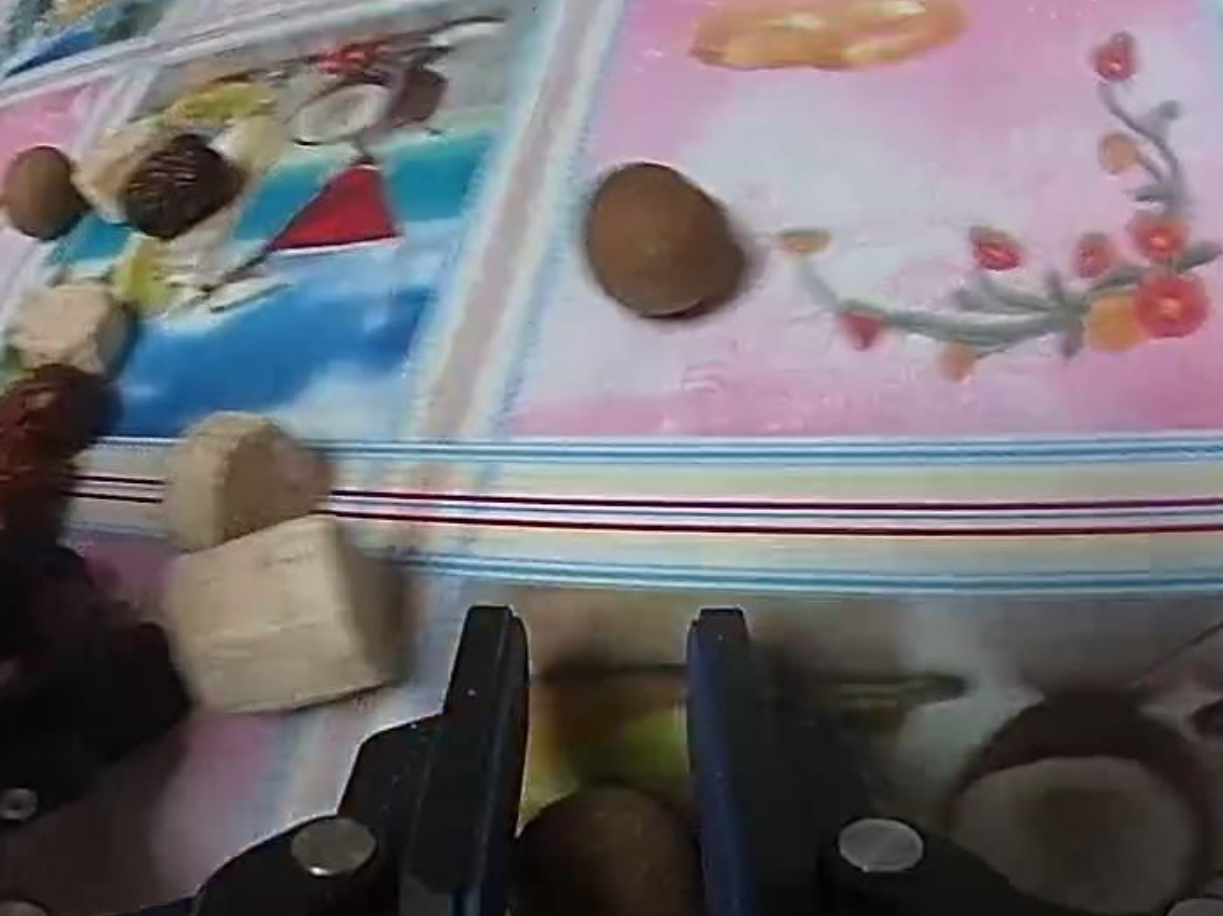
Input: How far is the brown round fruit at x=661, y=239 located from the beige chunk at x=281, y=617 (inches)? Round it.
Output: That's roughly 3 inches.
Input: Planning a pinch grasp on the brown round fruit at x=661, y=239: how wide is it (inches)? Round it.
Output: I'd put it at 1 inch.
